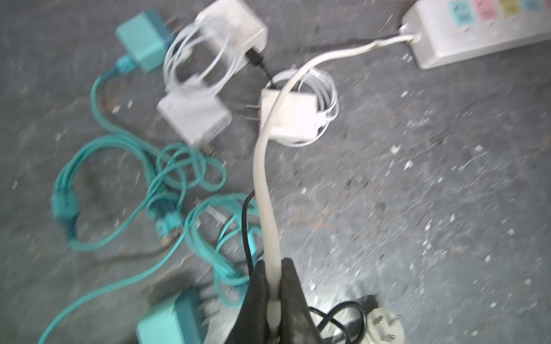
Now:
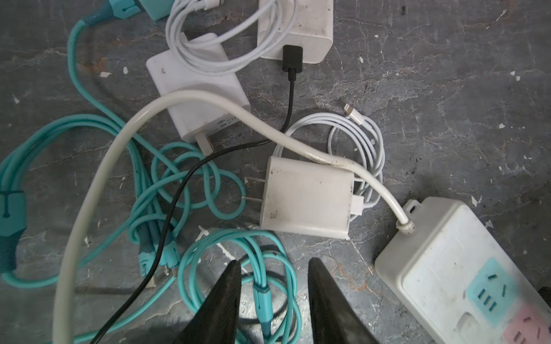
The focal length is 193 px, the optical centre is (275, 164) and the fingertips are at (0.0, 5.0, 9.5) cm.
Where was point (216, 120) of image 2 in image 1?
[210, 128]
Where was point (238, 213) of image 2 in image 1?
[223, 183]
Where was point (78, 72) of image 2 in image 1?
[97, 111]
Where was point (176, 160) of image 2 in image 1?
[174, 155]
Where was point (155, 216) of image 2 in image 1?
[163, 194]
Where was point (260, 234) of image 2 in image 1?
[239, 195]
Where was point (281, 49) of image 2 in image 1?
[244, 58]
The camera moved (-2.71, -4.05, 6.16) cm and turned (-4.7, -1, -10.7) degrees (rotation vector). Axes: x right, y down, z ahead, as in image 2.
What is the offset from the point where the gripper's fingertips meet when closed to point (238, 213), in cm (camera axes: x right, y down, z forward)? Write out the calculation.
Same point in image 1: (223, 183)
Lens distortion: small
With the camera's turn undone = (223, 183) rotated by (4.7, 1, 10.7) degrees = (226, 158)
Disparity in y = 158 - 213 = -55 px
Pixels from centre = 158 - 164 = -6 px
Depth = (focal length · move down - pixels from centre · move ahead) / disparity = (193 · (-4.05) - (-6) · 6.16) / (-55) = (-781.65 - (-36.96)) / (-55) = -744.69 / (-55) = 13.5 cm
Right of the camera ≈ -2.5 cm
Down from the camera ≈ 3.2 cm
Offset = (right, down, depth) - fingertips = (-2.5, 3.2, 13.5) - (0.0, 5.0, 9.5) = (-2.5, -1.8, 4.0) cm
If I closed now, would that point be between the fingertips? no
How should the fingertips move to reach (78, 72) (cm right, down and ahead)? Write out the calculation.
Same point in image 1: (97, 111)
Lens distortion: small
With the camera's turn undone = (97, 111) rotated by (4.7, 1, 10.7) degrees = (112, 62)
Disparity in x = 112 - 78 = 34 px
Pixels from centre = 112 - 275 = -163 px
Depth = (focal length · move right - pixels from centre · move ahead) / disparity = (193 · (-2.71) - (-163) · 6.16) / 34 = (-523.03 - (-1004.08)) / 34 = 481.05 / 34 = 14.1 cm
Right of the camera ≈ -14.4 cm
Down from the camera ≈ -6.2 cm
Offset = (right, down, depth) - fingertips = (-14.4, -6.2, 14.1) - (0.0, 5.0, 9.5) = (-14.4, -11.2, 4.6) cm
If I closed now, would that point be between the fingertips? no
